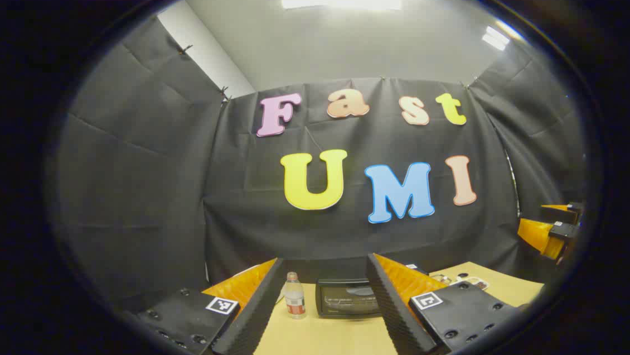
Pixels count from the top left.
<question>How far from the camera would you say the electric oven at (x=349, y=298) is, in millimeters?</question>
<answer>441</answer>
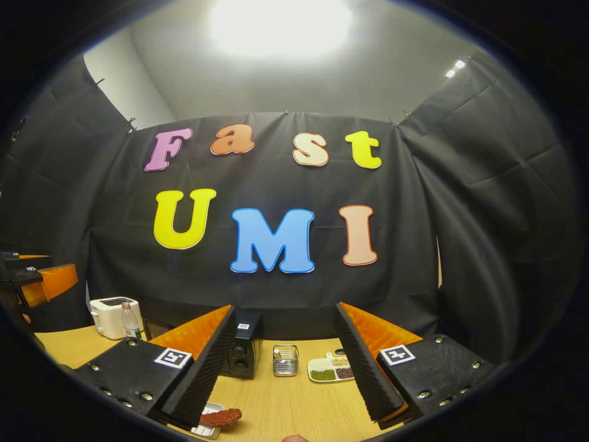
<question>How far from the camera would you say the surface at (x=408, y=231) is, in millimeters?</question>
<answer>833</answer>
